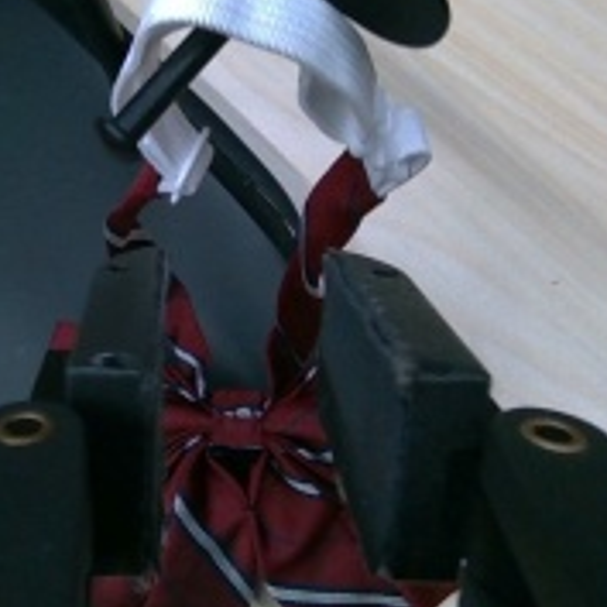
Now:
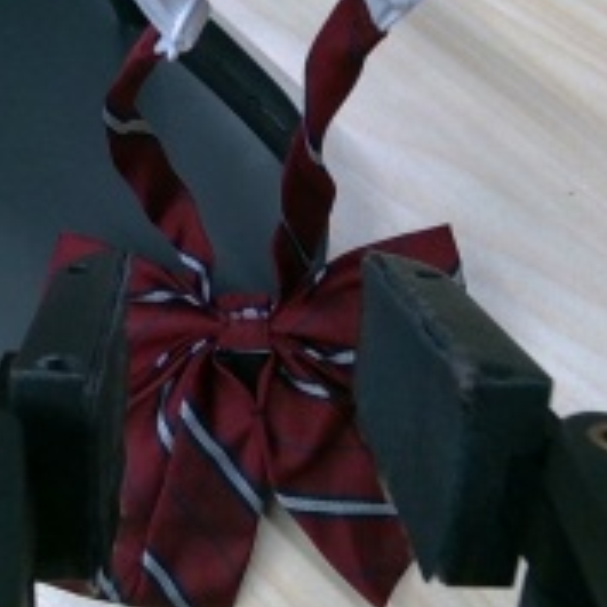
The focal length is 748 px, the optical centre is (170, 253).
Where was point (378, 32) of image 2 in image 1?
[376, 197]
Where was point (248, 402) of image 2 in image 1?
[241, 498]
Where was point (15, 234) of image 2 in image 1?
[10, 308]
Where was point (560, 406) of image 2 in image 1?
hidden
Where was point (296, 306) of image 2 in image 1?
[288, 405]
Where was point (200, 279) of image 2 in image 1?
[195, 374]
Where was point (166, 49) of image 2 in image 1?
[169, 192]
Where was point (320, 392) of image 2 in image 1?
[312, 491]
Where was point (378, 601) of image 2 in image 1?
out of view
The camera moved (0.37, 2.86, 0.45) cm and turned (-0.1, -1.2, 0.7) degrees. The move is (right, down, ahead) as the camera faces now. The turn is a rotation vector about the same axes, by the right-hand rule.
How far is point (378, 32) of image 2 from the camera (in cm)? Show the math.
Match in image 1: (376, 197)
Lens distortion: small
Corrected for the turn = (376, 197) rotated by (0.1, 1.2, -0.7) degrees = (392, 193)
Parallax in y = 193 - 32 = 161 px
Pixels from centre = 193 - 253 = -60 px
Depth = (focal length · move down - pixels from centre · move ahead) / parallax = (748 · 2.86 - (-60) · 0.45) / 161 = (2139.28 - (-27)) / 161 = 2166.28 / 161 = 13.5 cm
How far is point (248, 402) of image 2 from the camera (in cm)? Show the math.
Match in image 1: (241, 498)
Lens distortion: small
Corrected for the turn = (241, 498) rotated by (0.1, 1.2, -0.7) degrees = (260, 496)
Parallax in y = 496 - 402 = 94 px
Pixels from centre = 496 - 253 = 243 px
Depth = (focal length · move down - pixels from centre · move ahead) / parallax = (748 · 2.86 - 243 · 0.45) / 94 = (2139.28 - 109.35) / 94 = 2029.93 / 94 = 21.6 cm
